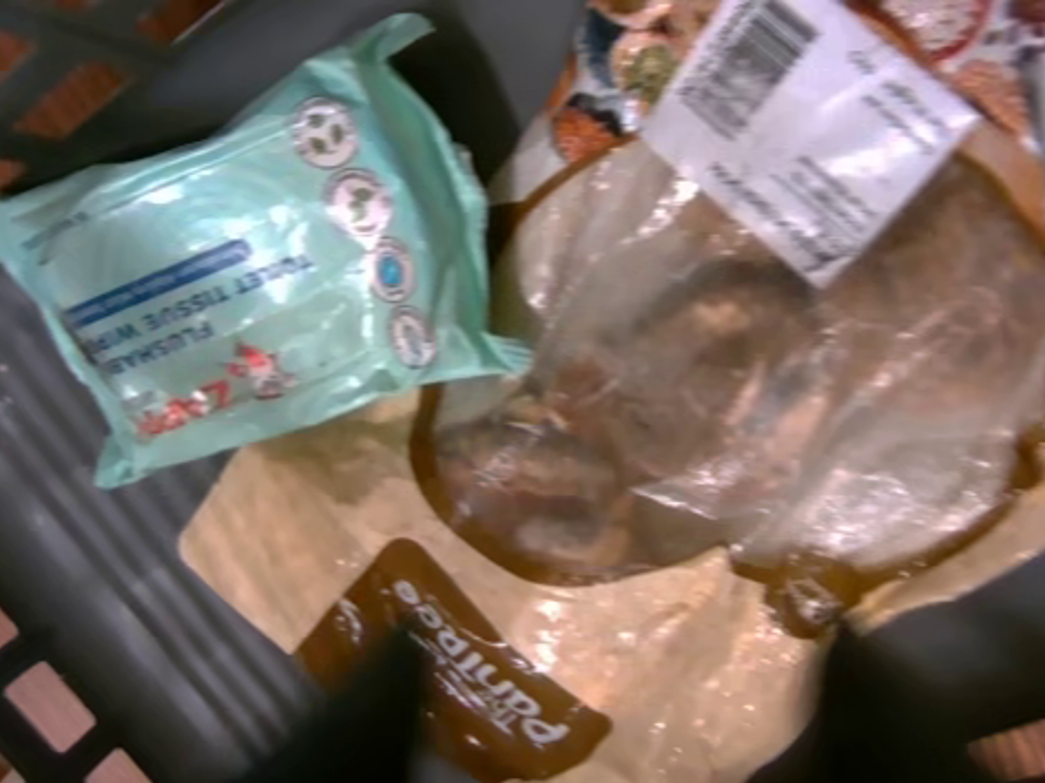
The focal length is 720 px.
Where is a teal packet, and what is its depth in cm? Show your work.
Pixel: (251, 266)
Endpoints: (185, 149), (275, 434)
Size in the image = sqrt((275 - 185)^2 + (434 - 149)^2) = 299 px
Real size: about 6.0 cm
Distance = focal length * real size / size in the image = 720 * 6.0 / 299 = 14.4 cm
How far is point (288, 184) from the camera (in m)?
0.138
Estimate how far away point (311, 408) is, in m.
0.151
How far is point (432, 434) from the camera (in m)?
0.170
